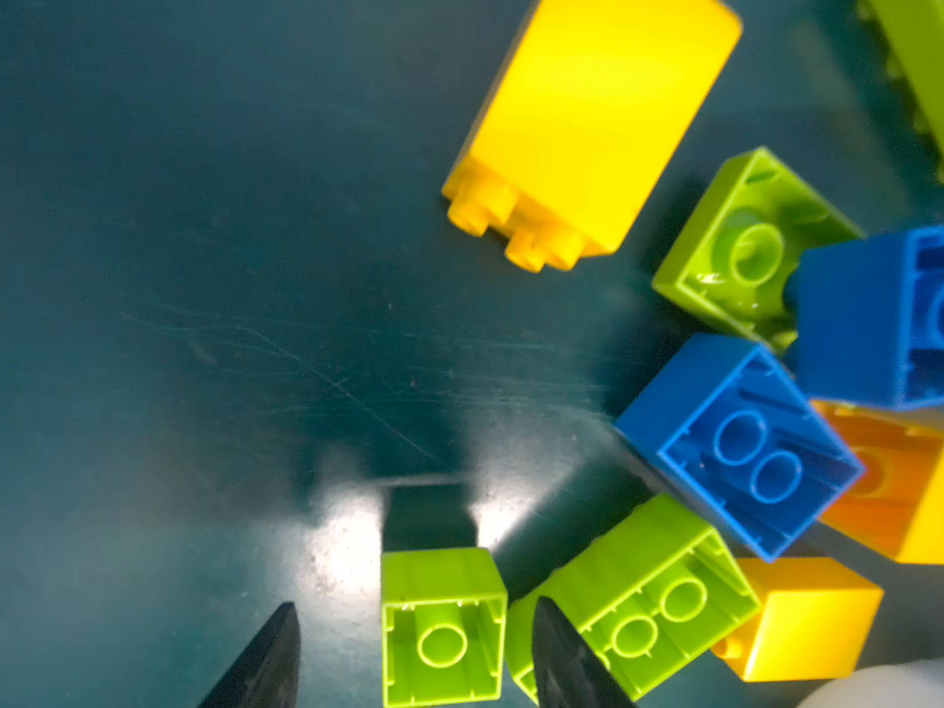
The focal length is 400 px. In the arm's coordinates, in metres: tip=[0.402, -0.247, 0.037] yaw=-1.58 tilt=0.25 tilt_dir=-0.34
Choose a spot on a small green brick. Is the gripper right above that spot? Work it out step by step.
Small green brick: at (441, 626)
Spot straight below the gripper: (409, 585)
Error right in the image: about 0.008 m
Error up in the image: about -0.008 m
Image right, in the arm's axes = (cos(yaw), sin(yaw)) = (cos(-1.58), sin(-1.58)) = (-0.009, -1.000)
Image up, in the arm's axes = (-sin(yaw), cos(yaw)) = (1.000, -0.009)
Move = error right * image right + error up * image up = 0.008 * (-0.009, -1.000) + (-0.008) * (1.000, -0.009) = (-0.008, -0.008) m
Target = tip + move = (0.402, -0.247) + (-0.008, -0.008) = (0.394, -0.255) m
Length of the move = sqrt((-0.008)^2 + (-0.008)^2) = 0.011 m
Lined up (within 0.02 m)? 0.011 < 0.02, so yes
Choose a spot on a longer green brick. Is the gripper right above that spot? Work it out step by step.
Longer green brick: at (646, 595)
Spot straight below the gripper: (409, 585)
Error right in the image: about 0.066 m
Error up in the image: about -0.006 m
Image right, in the arm's axes = (cos(yaw), sin(yaw)) = (cos(-1.58), sin(-1.58)) = (-0.009, -1.000)
Image up, in the arm's axes = (-sin(yaw), cos(yaw)) = (1.000, -0.009)
Move = error right * image right + error up * image up = 0.066 * (-0.009, -1.000) + (-0.006) * (1.000, -0.009) = (-0.007, -0.066) m
Target = tip + move = (0.402, -0.247) + (-0.007, -0.066) = (0.395, -0.313) m
Length of the move = sqrt((-0.007)^2 + (-0.066)^2) = 0.066 m
Lined up (within 0.02 m)? 0.066 >= 0.02, so no
